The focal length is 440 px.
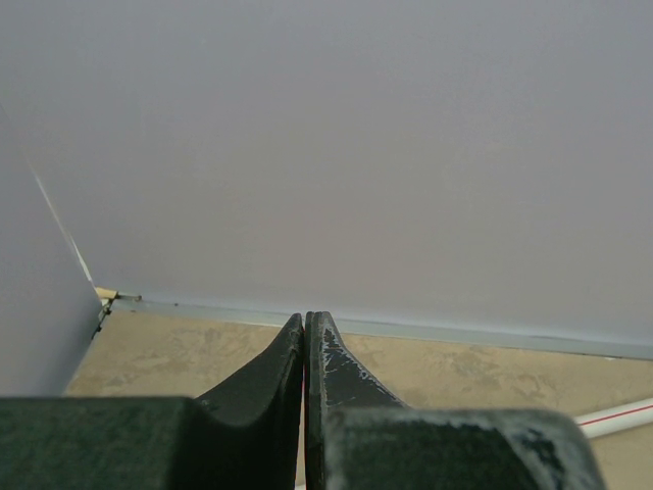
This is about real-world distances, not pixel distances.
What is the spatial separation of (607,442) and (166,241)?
1.910ft

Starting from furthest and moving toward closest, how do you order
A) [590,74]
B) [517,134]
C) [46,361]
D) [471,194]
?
[46,361], [471,194], [517,134], [590,74]

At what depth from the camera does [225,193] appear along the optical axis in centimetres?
49.2

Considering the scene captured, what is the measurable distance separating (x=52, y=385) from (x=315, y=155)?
43.5 centimetres

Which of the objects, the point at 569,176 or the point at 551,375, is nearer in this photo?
the point at 569,176

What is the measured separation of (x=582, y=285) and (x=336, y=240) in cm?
31.0

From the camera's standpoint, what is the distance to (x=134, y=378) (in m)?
0.546

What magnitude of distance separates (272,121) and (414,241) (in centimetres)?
21.0

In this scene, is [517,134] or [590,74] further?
[517,134]

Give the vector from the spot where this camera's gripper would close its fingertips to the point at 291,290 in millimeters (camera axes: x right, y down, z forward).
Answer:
(-43, 35, 449)

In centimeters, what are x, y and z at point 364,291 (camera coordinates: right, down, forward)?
(5.1, 6.2, 58.3)

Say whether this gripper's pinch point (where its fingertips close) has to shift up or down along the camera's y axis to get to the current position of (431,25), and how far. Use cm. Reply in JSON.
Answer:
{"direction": "up", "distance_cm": 20.1}

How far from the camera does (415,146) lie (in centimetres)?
42.4

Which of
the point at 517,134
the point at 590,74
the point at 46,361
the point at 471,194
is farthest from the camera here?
the point at 46,361

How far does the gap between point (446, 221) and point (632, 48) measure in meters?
0.223

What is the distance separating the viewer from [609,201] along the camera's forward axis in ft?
1.454

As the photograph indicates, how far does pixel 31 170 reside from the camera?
1.636 feet

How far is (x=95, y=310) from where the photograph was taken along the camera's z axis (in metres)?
0.629

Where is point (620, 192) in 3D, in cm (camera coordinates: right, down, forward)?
(29.8, -5.3, 43.4)

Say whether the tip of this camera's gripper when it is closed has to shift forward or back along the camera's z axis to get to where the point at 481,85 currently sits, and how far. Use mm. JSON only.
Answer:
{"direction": "forward", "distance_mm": 227}

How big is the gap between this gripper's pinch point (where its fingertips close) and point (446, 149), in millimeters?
322

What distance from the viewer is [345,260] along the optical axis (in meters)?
0.547

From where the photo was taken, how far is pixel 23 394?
0.510 meters

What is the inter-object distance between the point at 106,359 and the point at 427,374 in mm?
411

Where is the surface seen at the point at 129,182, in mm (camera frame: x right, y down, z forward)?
(-222, -70, 497)

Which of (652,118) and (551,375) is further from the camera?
(551,375)

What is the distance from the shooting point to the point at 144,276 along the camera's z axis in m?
0.611
